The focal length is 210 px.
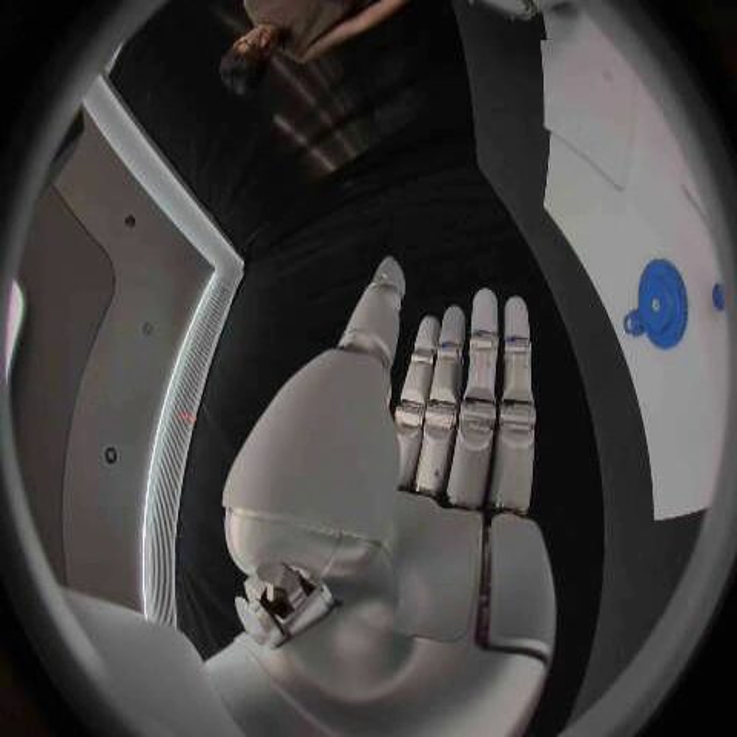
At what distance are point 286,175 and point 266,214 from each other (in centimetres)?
31.9

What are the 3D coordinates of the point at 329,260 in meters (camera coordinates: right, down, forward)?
(-0.220, -0.454, 1.019)

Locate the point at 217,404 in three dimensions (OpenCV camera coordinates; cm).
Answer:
(-96.2, 17.9, 108.5)

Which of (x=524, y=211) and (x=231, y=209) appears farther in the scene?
(x=231, y=209)

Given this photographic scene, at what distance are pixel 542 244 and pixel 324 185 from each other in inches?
49.67

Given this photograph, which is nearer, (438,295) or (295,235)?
(438,295)

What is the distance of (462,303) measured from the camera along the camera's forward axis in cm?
64.8

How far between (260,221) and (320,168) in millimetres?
610

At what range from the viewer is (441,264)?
73.2cm

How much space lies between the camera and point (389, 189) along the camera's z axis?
102.0cm

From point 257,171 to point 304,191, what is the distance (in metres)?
0.347

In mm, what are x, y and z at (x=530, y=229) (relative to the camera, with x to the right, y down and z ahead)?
(299, -210, 290)

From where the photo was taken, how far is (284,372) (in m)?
0.897

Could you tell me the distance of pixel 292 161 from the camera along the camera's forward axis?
0.968m

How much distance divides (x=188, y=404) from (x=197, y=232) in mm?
1090

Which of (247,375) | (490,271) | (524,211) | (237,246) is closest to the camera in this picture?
(524,211)

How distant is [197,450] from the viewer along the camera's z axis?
3.483 feet

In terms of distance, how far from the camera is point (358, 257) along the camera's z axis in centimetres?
93.3

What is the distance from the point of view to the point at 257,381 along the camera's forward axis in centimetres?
97.0

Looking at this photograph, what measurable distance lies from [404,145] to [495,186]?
792 millimetres

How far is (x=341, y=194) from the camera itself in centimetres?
112.2

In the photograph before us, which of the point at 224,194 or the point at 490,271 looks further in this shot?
the point at 224,194

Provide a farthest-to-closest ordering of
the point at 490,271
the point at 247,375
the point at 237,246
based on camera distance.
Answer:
the point at 237,246, the point at 247,375, the point at 490,271
